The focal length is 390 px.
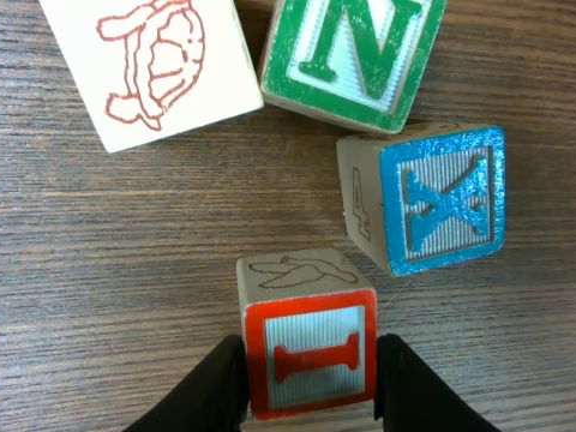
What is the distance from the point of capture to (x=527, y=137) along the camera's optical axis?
0.381 feet

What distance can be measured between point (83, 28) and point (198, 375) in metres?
0.062

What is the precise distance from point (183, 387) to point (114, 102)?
50 millimetres

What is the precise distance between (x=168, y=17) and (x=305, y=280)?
6.1 cm

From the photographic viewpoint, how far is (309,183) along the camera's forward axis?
10.9 cm

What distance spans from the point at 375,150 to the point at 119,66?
0.050 m

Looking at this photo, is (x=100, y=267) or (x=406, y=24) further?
(x=100, y=267)

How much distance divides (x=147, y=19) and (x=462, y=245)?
7.7 cm

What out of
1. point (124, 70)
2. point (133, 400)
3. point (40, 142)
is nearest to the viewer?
point (124, 70)

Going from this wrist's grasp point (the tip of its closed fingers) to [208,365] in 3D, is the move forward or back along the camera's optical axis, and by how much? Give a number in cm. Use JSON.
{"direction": "back", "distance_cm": 1.9}

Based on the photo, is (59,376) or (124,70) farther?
(59,376)

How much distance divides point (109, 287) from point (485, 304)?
0.118m

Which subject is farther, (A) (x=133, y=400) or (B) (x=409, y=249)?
(A) (x=133, y=400)

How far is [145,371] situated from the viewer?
0.377 ft

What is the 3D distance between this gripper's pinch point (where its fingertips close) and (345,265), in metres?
0.024

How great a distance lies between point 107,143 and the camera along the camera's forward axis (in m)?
0.070

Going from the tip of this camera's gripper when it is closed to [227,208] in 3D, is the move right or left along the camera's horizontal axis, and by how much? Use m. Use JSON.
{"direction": "left", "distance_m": 0.022}

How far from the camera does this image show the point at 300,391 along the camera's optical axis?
9.0 centimetres

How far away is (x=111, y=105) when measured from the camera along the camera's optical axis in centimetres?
6.9

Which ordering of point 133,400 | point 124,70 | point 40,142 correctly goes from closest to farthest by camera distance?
point 124,70
point 40,142
point 133,400

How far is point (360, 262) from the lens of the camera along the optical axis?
0.117 metres

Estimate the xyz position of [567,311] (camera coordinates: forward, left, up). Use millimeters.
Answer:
(136, -104, -36)

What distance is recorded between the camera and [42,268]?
10.3cm

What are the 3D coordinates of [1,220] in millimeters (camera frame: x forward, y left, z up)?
(99, 69, -1)

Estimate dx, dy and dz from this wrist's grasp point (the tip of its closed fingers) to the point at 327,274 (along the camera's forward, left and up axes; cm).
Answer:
(0.1, -0.4, 2.0)

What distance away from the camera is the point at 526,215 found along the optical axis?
12.3 centimetres

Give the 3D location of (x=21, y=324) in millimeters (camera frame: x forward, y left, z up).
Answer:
(106, 69, -28)
